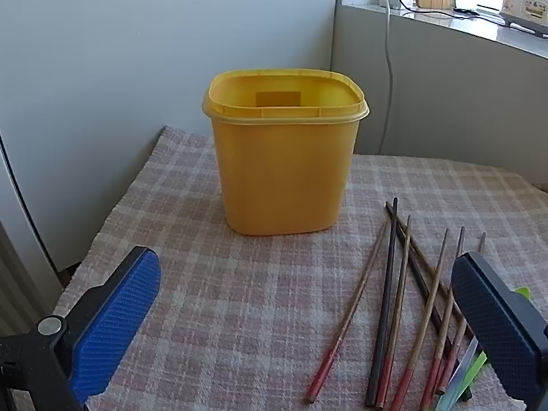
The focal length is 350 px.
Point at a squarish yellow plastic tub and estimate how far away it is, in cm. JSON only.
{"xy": [283, 128], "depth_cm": 27.9}
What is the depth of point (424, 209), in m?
0.40
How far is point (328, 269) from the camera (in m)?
0.32
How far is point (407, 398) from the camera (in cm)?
20.1
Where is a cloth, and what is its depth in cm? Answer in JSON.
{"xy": [201, 407], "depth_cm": 18.7}
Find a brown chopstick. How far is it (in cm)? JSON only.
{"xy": [328, 360], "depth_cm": 22.5}
